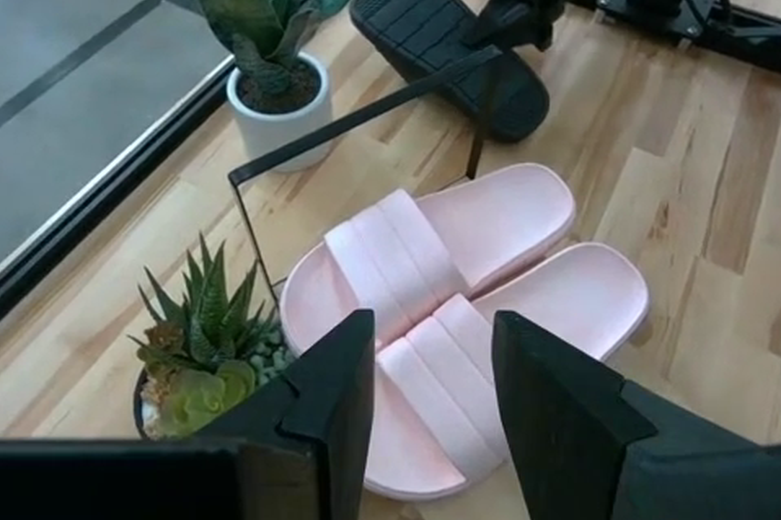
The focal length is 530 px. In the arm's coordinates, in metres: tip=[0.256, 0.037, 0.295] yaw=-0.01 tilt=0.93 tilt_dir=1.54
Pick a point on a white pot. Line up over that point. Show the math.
White pot: pixel (269, 132)
Where the gripper would land: (405, 503)
Error right in the picture: about -0.120 m
Error up in the picture: about 0.306 m
Picture right, in the arm's axes = (cos(yaw), sin(yaw)) = (cos(-0.01), sin(-0.01)) = (1.000, -0.010)
Picture up, in the arm's axes = (-sin(yaw), cos(yaw)) = (0.010, 1.000)
Move = error right * picture right + error up * picture up = -0.120 * (1.000, -0.010) + 0.306 * (0.010, 1.000) = (-0.117, 0.307) m
Target = tip + move = (0.256, 0.037) + (-0.117, 0.307) = (0.139, 0.344) m
Distance to move = sqrt((-0.117)^2 + 0.307^2) = 0.329 m
Lined up to begin with (within 0.02 m)? 0.329 >= 0.02, so no
